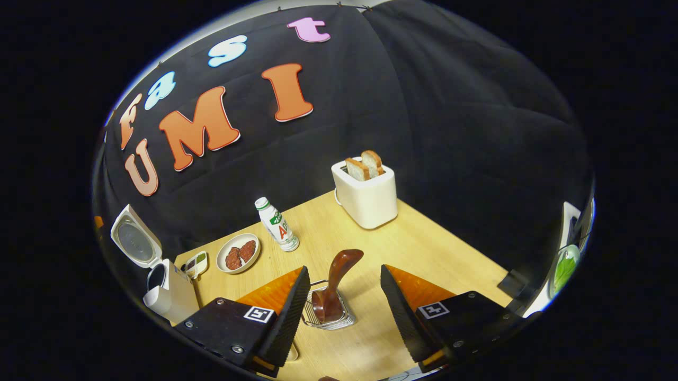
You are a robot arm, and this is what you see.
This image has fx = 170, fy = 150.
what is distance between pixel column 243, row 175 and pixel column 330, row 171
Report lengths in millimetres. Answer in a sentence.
It comes to 355 mm.
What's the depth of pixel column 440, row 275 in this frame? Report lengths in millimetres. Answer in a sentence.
It's about 243 mm away.
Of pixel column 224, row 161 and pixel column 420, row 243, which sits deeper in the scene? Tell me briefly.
Looks like pixel column 224, row 161.
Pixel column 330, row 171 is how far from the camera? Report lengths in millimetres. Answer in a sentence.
It's about 685 mm away.
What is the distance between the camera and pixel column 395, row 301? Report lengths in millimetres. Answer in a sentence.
It's about 89 mm away.
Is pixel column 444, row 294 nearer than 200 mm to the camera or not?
Yep.
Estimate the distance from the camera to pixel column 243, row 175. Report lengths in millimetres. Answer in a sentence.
Pixel column 243, row 175 sits about 580 mm away.
